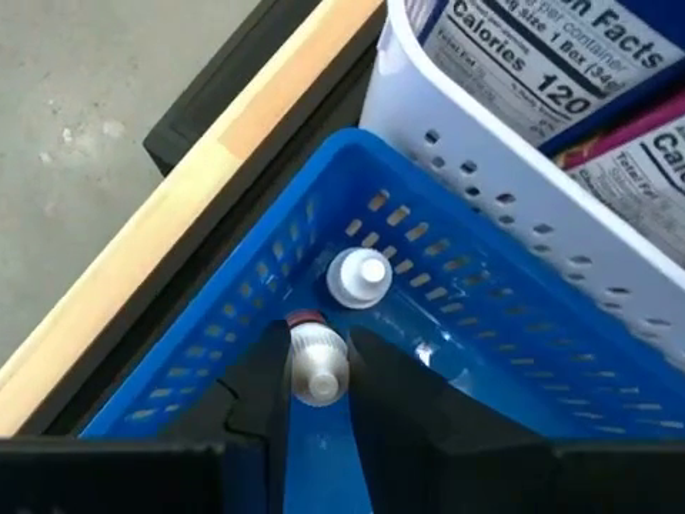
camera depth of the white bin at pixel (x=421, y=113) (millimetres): 98
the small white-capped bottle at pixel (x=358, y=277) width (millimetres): 16
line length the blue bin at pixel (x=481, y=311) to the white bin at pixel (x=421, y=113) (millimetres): 71
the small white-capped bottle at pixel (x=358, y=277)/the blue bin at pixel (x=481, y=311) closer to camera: small white-capped bottle
